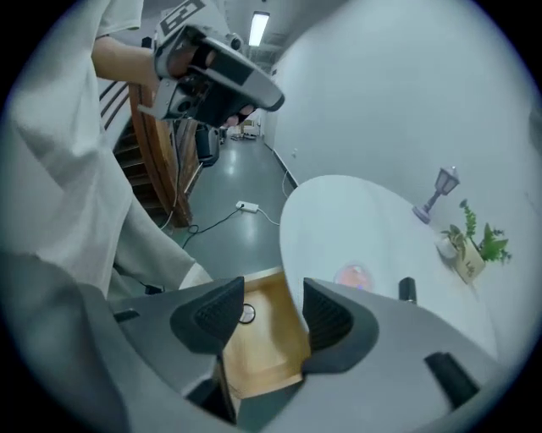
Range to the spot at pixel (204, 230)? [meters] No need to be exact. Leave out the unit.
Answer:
1.06
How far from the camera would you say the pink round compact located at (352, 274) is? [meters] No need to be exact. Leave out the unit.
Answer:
0.15
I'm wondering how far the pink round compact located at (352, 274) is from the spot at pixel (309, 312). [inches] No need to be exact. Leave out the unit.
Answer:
4
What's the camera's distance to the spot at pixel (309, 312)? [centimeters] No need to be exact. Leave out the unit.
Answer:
8
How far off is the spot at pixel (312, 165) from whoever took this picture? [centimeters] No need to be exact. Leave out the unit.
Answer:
124
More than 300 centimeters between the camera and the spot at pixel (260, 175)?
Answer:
No.
